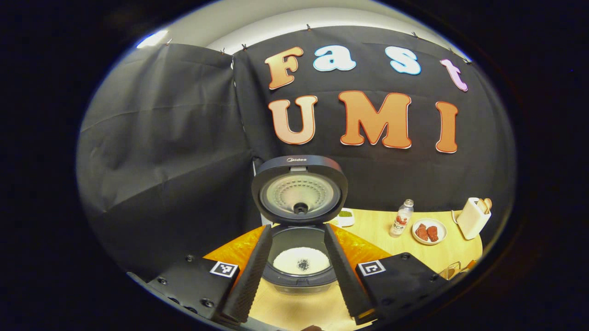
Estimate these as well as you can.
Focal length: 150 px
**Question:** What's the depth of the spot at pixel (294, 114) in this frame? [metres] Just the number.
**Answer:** 0.800

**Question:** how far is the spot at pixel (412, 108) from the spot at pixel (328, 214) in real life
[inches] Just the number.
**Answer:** 25.9

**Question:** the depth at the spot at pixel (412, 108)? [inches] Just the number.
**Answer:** 18.5

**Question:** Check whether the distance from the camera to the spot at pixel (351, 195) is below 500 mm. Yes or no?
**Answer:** No

